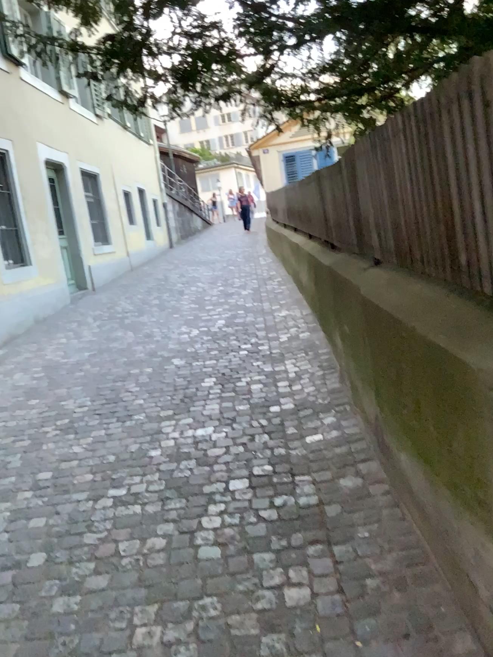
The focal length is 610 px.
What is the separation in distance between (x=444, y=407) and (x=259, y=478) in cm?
141

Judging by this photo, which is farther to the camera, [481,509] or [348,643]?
[348,643]

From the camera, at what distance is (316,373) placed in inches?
173

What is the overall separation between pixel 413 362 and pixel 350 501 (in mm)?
886

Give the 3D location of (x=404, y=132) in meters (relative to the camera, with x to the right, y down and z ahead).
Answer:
(0.56, -0.69, 2.12)

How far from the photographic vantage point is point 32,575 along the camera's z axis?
2420 millimetres

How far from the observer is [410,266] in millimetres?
2528

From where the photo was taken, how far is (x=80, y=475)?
3.23 meters

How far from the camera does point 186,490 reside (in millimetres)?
2952

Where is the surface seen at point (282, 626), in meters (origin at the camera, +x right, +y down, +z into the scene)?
(0.12, 0.96, 1.98)

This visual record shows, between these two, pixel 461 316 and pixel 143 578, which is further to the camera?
pixel 143 578

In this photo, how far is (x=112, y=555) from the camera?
248 cm

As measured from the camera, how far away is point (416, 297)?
2216mm

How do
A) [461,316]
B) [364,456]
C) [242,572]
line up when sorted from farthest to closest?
[364,456], [242,572], [461,316]

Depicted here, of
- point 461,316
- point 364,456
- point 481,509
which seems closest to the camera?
point 481,509

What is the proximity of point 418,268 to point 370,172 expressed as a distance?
0.65 m

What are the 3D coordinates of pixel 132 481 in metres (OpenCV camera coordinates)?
(-0.58, 0.78, 3.10)

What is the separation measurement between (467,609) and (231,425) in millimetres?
1982

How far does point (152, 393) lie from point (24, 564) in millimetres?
2024

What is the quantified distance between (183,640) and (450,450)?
104 cm

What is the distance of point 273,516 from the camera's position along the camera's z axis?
2.64 metres

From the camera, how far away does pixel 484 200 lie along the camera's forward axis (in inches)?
60.0
